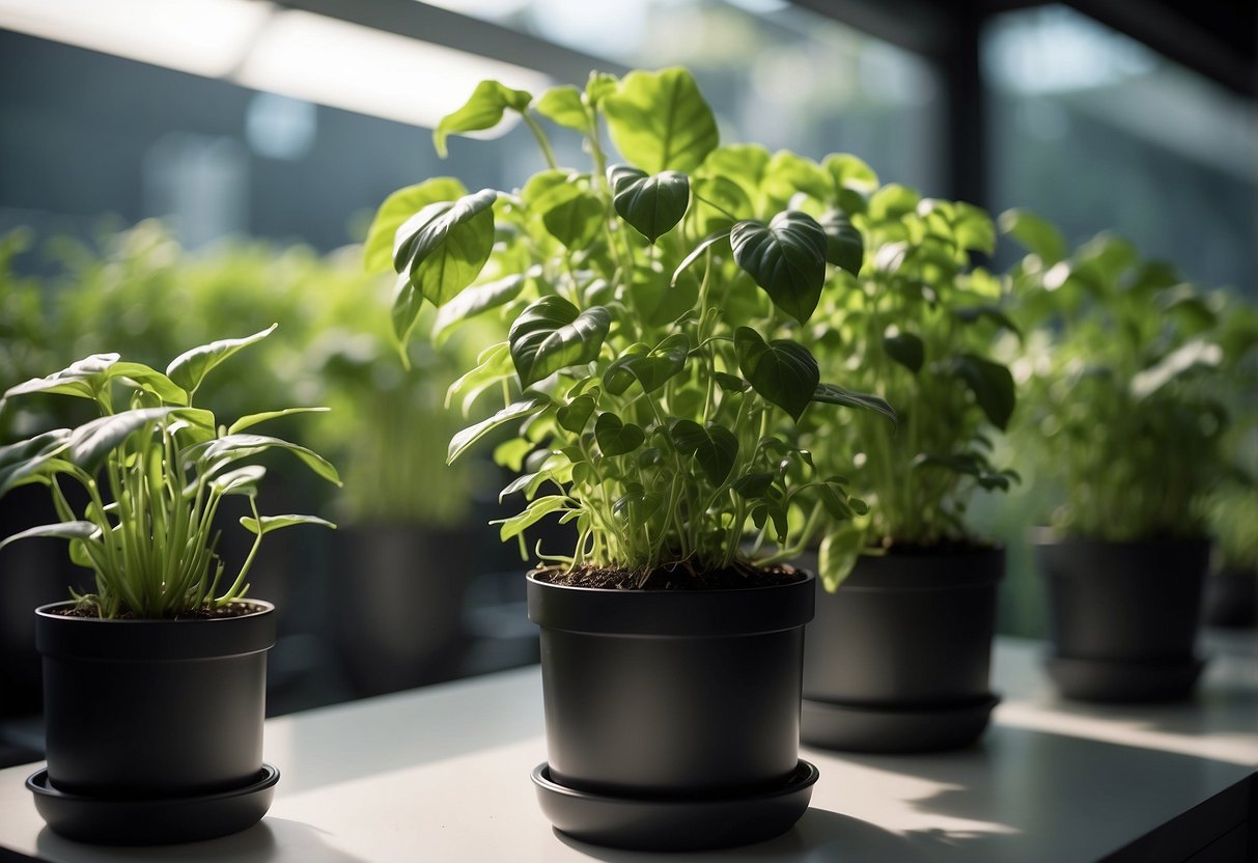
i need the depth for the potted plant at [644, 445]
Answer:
The depth is 97.4 centimeters.
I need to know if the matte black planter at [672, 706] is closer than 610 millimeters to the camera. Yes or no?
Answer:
No
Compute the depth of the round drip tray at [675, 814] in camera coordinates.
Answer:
It's 93.1 centimeters away.
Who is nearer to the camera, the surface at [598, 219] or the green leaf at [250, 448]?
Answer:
The green leaf at [250, 448].
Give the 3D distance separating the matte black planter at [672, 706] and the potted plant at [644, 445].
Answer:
Looks like 14.0 centimeters.
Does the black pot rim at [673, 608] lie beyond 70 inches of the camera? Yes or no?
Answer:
No
